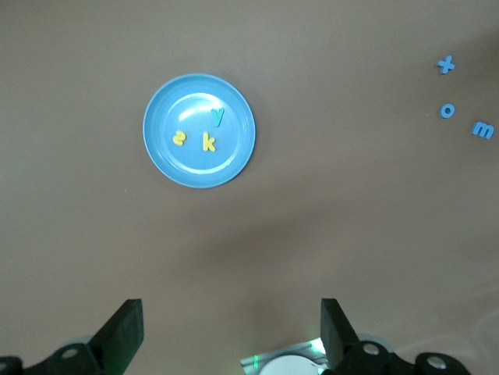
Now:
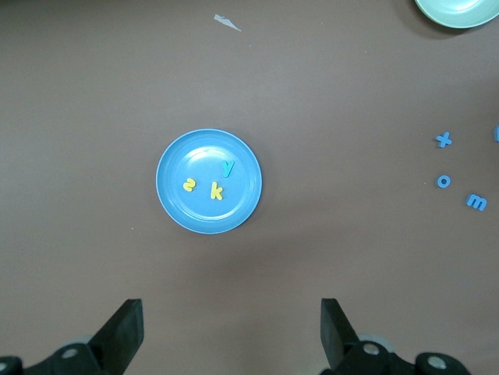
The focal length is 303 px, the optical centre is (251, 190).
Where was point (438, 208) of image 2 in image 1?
[443, 141]
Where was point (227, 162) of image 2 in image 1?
[216, 110]
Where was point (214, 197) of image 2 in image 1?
[207, 148]
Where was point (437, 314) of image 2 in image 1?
[445, 250]
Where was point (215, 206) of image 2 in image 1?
[208, 158]
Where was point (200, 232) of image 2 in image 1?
[196, 186]
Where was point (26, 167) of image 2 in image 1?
[4, 135]
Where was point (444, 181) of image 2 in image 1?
[447, 110]
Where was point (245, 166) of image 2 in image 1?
[236, 112]
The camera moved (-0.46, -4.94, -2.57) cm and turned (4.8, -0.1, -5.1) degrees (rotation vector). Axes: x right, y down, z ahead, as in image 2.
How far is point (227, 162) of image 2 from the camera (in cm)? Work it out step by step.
Match in image 1: (216, 110)
Lens distortion: small
Corrected for the turn = (216, 110) rotated by (-4.8, 0.1, 5.1) degrees = (223, 134)
Parallax in y = 134 - 162 = -28 px
Pixels from centre = 134 - 190 = -56 px
Depth = (focal length * move down - pixels from centre * move ahead) / parallax = (303 * (-4.94) - (-56) * (-2.57)) / (-28) = (-1496.82 - 143.92) / (-28) = -1640.74 / (-28) = 58.6 cm
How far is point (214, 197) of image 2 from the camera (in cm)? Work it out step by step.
Match in image 1: (207, 148)
Lens distortion: small
Corrected for the turn = (207, 148) rotated by (-4.8, 0.1, 5.1) degrees = (211, 170)
Parallax in y = 170 - 197 = -27 px
Pixels from centre = 170 - 190 = -20 px
Depth = (focal length * move down - pixels from centre * move ahead) / parallax = (303 * (-4.94) - (-20) * (-2.57)) / (-27) = (-1496.82 - 51.4) / (-27) = -1548.22 / (-27) = 57.3 cm
